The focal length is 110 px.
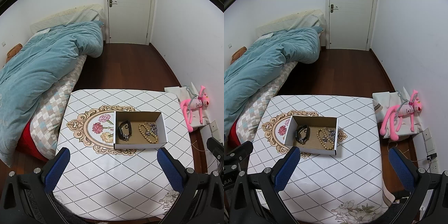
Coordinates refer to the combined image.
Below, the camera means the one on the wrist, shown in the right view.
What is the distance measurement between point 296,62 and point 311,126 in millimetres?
791

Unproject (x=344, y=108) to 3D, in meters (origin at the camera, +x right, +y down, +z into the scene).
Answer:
(0.037, -0.014, 0.484)

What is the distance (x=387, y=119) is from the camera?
715 mm

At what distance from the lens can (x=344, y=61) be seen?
164.2 centimetres

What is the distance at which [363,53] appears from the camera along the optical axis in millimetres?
1888

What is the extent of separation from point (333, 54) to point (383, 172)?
6.518 feet

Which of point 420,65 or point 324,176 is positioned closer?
point 324,176

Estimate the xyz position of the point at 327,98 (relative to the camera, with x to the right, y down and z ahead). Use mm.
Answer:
(-42, -65, 523)

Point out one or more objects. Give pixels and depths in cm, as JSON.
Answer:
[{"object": "floor", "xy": [345, 69], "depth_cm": 148.1}]

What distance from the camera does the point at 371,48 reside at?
187.5 centimetres

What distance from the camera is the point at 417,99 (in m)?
0.64

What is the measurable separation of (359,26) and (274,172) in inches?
90.91

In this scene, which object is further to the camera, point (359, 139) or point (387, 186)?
point (387, 186)

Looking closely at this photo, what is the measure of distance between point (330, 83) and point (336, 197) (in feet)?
3.93

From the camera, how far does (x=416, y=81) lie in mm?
674

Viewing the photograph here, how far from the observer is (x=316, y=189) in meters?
0.29

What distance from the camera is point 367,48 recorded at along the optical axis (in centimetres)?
192.3

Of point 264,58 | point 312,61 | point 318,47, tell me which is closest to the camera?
point 264,58
